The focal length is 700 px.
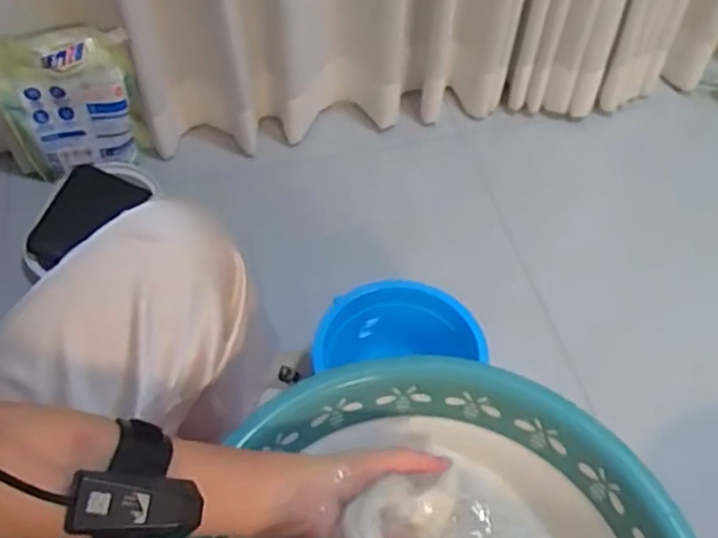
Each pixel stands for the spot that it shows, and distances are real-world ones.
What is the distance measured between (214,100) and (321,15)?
0.24 metres

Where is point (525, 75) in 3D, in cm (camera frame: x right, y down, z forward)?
(29.5, -34.4, 125.2)

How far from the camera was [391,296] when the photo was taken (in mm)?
900

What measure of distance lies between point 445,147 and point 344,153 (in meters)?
0.18

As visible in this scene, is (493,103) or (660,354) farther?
(493,103)

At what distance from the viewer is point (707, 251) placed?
116.0cm

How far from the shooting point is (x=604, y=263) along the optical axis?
1196 mm

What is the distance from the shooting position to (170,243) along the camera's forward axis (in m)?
0.52

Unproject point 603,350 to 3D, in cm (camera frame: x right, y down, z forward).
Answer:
(40.5, 13.4, 117.4)

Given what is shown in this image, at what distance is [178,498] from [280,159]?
87.4 centimetres

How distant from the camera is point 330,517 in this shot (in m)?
0.49

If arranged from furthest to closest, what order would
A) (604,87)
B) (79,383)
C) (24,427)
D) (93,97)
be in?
1. (604,87)
2. (93,97)
3. (79,383)
4. (24,427)

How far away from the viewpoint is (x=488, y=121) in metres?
1.29

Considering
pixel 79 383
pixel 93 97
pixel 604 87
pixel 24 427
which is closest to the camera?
pixel 24 427

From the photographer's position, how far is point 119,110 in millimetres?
1105

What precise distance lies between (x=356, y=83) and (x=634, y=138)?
49.6 cm

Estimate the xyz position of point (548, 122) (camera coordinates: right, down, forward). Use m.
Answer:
(0.346, -0.269, 1.294)

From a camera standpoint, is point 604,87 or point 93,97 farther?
point 604,87

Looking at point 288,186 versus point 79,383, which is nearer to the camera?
point 79,383

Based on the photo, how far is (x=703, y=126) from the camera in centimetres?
122.6

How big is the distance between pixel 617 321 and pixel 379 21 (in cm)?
64.6

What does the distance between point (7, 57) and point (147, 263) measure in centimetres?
68.6

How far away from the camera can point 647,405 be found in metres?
1.13
